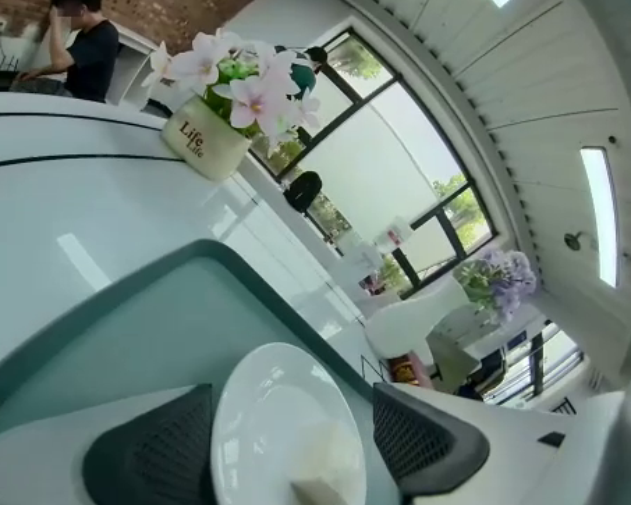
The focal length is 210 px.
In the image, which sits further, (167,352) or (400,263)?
(400,263)

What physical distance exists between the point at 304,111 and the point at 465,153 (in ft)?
10.38

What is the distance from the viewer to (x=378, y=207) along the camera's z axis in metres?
2.92

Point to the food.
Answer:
(322, 491)

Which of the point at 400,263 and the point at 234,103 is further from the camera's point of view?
the point at 400,263

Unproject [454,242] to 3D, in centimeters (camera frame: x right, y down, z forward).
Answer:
(213.2, -19.8, 297.4)

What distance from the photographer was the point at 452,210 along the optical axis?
2.85 m

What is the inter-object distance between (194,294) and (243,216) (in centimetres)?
18.8

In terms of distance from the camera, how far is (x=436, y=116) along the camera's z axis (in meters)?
2.43

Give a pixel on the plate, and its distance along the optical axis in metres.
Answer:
(270, 445), 0.083 metres

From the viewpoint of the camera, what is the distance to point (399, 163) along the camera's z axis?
107.61 inches

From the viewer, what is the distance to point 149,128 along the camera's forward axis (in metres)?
0.24

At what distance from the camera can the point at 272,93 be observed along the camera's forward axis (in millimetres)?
221

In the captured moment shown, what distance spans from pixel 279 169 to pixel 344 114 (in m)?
1.13

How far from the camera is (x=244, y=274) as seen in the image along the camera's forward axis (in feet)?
0.63

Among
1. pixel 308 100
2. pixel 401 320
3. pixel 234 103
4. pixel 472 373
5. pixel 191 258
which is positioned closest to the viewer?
pixel 191 258

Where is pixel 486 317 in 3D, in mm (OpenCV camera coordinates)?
(2404, 823, 2421)

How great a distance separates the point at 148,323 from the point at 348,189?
297.3 centimetres

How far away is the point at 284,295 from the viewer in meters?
0.25
